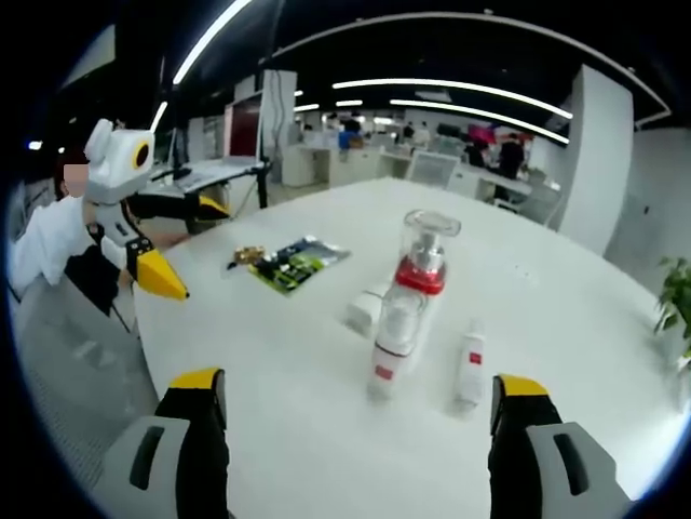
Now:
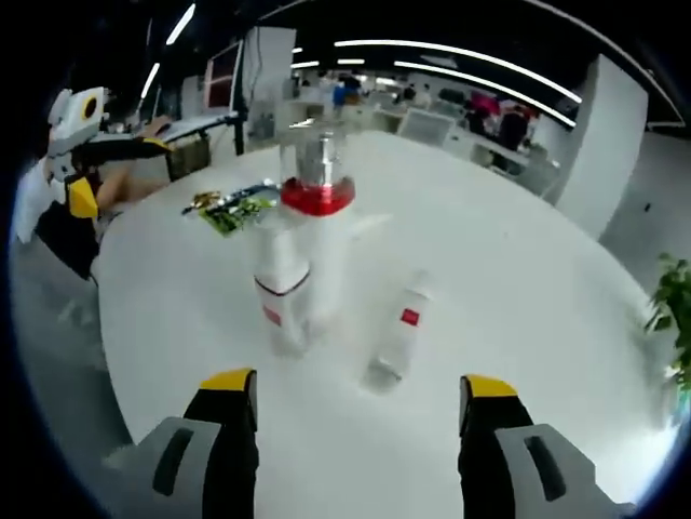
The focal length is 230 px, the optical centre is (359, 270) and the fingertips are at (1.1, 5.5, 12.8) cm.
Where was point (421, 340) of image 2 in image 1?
[485, 374]
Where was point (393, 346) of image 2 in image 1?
[470, 383]
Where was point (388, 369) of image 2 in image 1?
[468, 400]
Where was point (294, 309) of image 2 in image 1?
[405, 365]
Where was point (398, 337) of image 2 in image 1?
[471, 375]
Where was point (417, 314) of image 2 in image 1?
[479, 355]
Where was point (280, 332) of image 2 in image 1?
[384, 384]
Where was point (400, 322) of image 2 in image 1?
[469, 364]
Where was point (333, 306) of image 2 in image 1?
[419, 356]
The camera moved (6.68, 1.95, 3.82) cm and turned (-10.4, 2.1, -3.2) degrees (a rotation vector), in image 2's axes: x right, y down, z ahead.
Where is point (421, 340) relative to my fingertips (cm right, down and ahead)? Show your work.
Same point in image 1: (485, 374)
Lens distortion: too large to triangulate
Estimated depth ≈ 20.4 cm
Right of the camera ≈ 5.9 cm
Down from the camera ≈ 6.6 cm
From the fingertips = (right, down, depth) - fingertips = (5.9, 6.6, 20.4) - (1.1, 5.5, 12.8) = (4.8, 1.1, 7.6) cm
Between the fingers? no
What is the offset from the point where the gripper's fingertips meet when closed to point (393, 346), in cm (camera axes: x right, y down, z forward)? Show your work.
Same point in image 1: (470, 383)
Lens distortion: too large to triangulate
Estimated depth ≈ 16.8 cm
Right of the camera ≈ 2.6 cm
Down from the camera ≈ 5.8 cm
From the fingertips = (right, down, depth) - fingertips = (2.6, 5.8, 16.8) - (1.1, 5.5, 12.8) = (1.5, 0.3, 4.0) cm
Between the fingers? no
